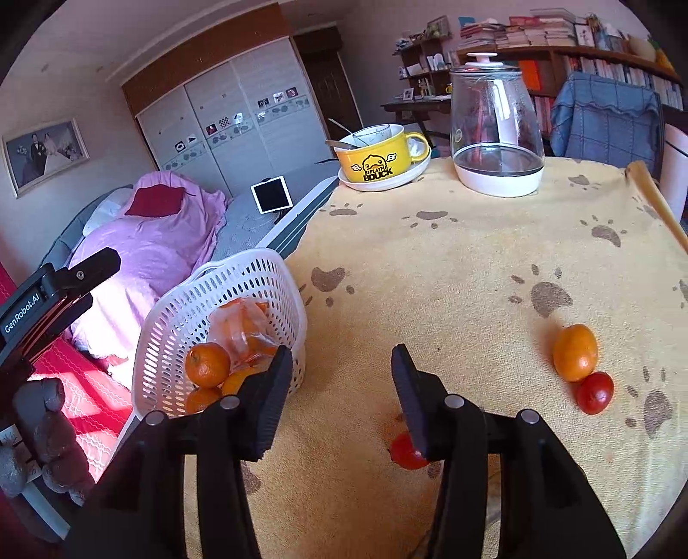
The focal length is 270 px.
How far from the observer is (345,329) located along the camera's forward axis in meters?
0.241

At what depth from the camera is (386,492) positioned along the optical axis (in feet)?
0.415

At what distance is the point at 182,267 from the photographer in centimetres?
113.7

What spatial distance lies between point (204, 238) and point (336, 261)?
4.734ft

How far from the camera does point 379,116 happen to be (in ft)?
11.987

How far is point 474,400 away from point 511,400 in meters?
0.028

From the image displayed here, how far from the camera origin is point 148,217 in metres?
1.345

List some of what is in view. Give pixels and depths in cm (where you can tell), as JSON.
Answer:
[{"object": "orange fruit", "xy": [575, 352]}, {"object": "lid", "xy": [485, 65]}, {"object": "white perforated basket", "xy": [275, 280]}, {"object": "yellow paw-print cloth", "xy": [452, 267], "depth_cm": 24.8}, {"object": "blue cover", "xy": [606, 115]}, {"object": "saucer", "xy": [387, 182], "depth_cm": 39.3}]

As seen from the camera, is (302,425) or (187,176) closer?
(302,425)

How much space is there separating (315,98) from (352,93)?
2.067 metres

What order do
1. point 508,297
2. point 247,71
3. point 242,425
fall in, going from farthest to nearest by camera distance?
point 247,71
point 508,297
point 242,425

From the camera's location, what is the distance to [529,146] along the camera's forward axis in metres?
0.258

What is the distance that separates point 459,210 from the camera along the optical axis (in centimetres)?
31.7

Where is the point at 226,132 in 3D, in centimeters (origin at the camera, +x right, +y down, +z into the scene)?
(-152.1, -200.2, 285.2)

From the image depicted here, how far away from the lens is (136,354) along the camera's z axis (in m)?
0.181

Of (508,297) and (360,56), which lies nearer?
(508,297)

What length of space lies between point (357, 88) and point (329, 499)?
535.5 cm

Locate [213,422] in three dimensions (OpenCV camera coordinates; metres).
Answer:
(-0.038, 0.041, 0.064)
